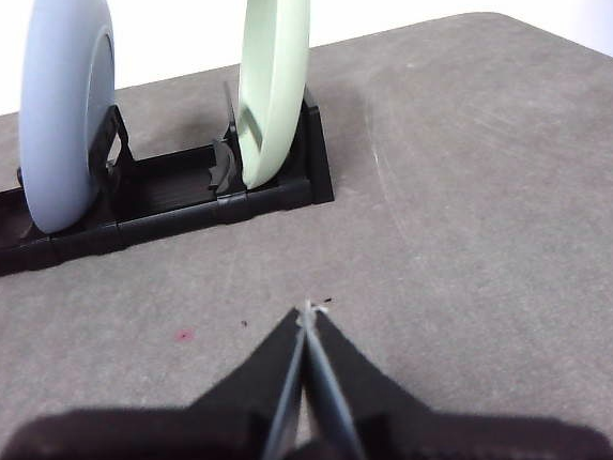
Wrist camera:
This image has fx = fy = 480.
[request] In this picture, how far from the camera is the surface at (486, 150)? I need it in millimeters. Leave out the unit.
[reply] 409
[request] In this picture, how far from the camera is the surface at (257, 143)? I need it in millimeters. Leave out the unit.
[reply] 416
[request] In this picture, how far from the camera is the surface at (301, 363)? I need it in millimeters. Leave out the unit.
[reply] 109
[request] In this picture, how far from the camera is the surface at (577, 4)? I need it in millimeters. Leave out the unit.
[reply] 767
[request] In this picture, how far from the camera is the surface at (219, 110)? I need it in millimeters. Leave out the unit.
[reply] 576
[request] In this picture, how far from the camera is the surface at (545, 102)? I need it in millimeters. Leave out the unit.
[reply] 460
